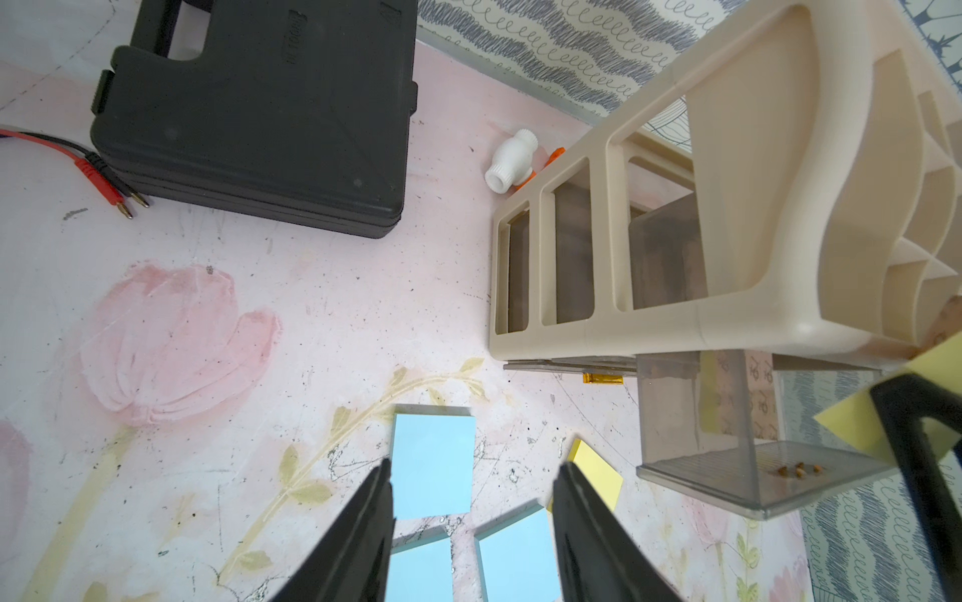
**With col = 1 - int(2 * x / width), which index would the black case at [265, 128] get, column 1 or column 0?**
column 1

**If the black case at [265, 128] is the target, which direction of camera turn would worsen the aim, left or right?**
right

